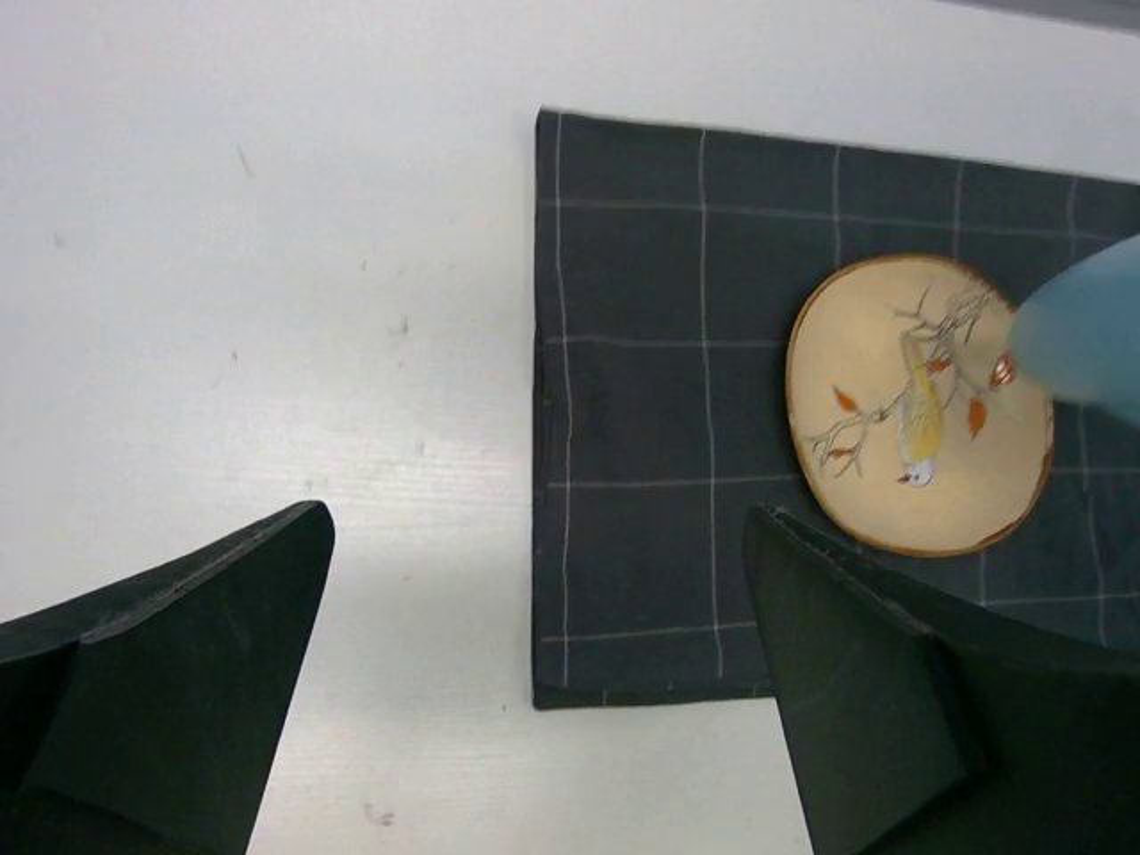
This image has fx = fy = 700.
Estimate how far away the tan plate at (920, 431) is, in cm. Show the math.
True span ≈ 19.7 cm
Edges: (856, 266), (973, 549)
Span in the image = √((973 − 856)² + (549 − 266)²) = 306 px
Depth = focal length × true span ÷ span in the image = 700 × 19.7 ÷ 306 = 45.1 cm
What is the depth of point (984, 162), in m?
0.50
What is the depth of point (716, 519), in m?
0.43
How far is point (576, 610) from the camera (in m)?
0.40
